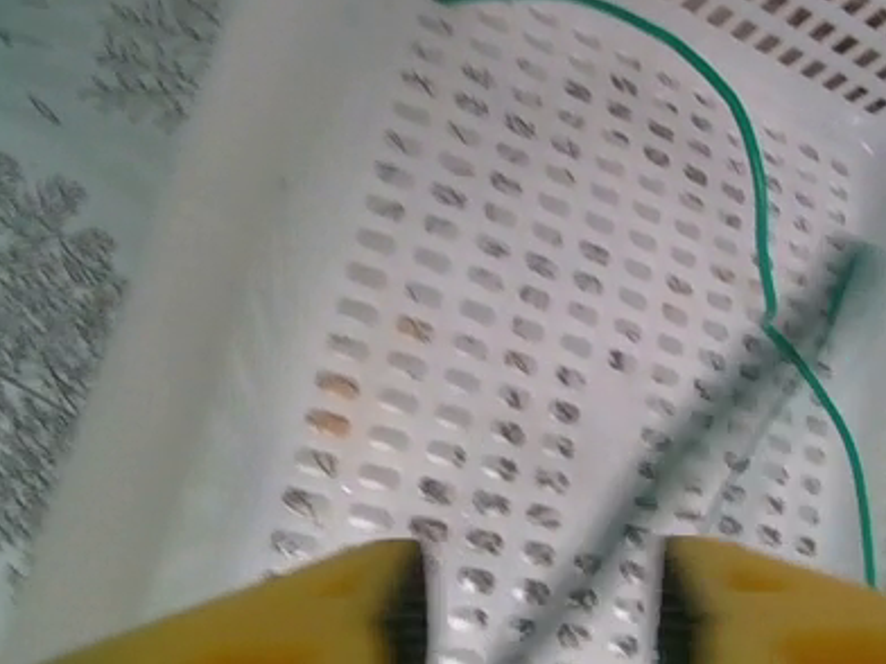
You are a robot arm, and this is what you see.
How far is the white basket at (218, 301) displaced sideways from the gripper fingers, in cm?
Left by 4.1 cm.
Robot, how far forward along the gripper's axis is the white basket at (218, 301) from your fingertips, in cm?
2.7 cm.
